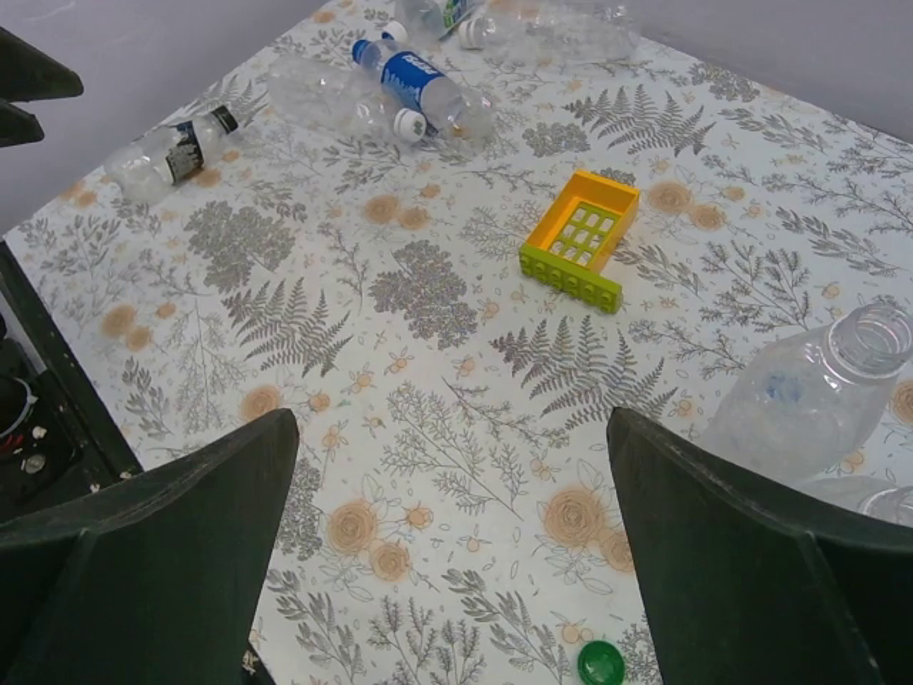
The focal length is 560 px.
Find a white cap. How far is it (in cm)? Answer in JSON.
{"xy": [410, 124], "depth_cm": 58.6}
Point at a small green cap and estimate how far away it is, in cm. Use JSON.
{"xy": [601, 664], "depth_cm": 36.1}
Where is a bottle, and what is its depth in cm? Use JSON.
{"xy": [169, 153], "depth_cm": 63.9}
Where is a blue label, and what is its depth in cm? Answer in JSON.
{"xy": [407, 74], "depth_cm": 59.7}
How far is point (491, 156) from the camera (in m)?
0.599
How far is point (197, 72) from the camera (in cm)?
79.0
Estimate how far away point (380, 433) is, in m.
0.472
